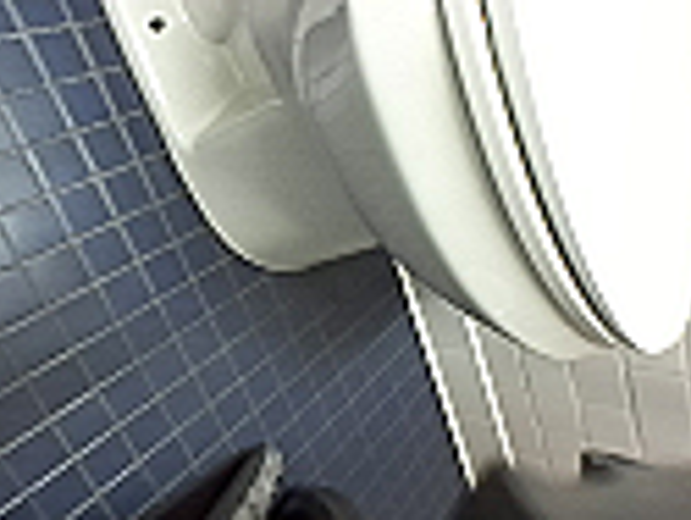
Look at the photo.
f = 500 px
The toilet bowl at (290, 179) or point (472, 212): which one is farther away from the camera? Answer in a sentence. For the toilet bowl at (290, 179) versus point (472, 212), the deeper object is the toilet bowl at (290, 179).
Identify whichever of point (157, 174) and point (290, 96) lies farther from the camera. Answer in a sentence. Of point (157, 174) and point (290, 96), the more distant from the viewpoint is point (157, 174).
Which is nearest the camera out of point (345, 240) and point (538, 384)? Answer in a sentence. Comparing how far point (345, 240) and point (538, 384) are from the camera, the nearer is point (345, 240).
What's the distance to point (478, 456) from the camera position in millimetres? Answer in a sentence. Relative to the camera, point (478, 456) sits at a depth of 1008 millimetres.
